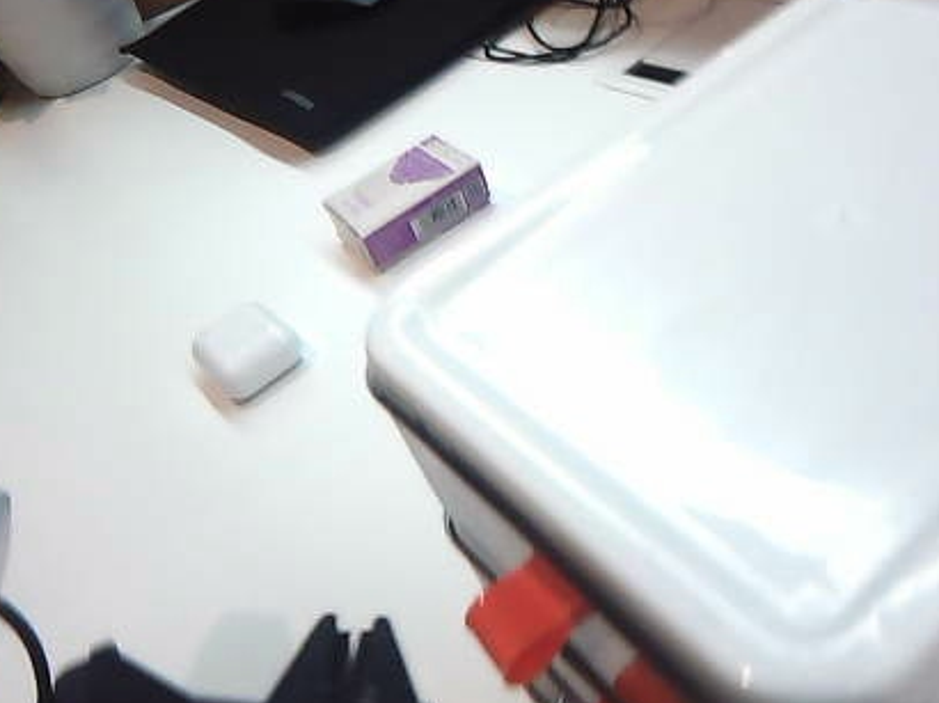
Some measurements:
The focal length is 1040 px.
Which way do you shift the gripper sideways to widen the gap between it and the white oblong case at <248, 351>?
Right.
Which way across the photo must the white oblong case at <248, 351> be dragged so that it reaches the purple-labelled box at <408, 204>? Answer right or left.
Right.
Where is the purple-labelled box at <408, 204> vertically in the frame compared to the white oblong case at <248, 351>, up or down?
Up.
